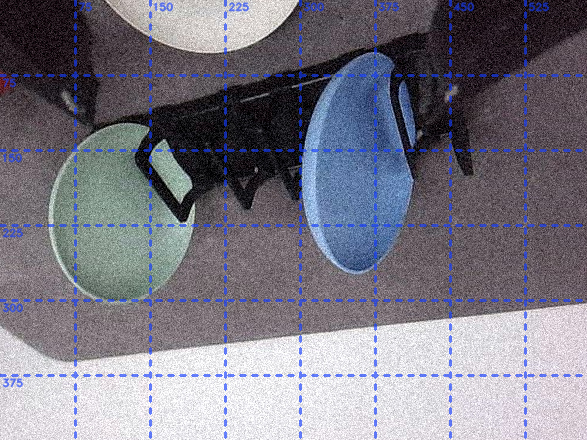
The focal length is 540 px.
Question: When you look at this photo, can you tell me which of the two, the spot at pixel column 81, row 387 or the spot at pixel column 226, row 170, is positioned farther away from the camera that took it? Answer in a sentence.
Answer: I think the spot at pixel column 81, row 387.

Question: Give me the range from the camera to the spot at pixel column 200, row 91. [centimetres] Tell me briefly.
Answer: Estimated at 58.7 centimetres.

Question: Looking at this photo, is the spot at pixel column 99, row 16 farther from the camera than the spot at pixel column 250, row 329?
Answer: no

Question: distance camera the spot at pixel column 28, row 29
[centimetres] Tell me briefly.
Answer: Around 9.0 centimetres.

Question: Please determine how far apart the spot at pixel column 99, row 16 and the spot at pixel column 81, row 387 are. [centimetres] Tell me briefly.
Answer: approx 78.6 centimetres

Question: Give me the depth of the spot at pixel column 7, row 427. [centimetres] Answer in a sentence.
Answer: It's roughly 105.4 centimetres from the lens.

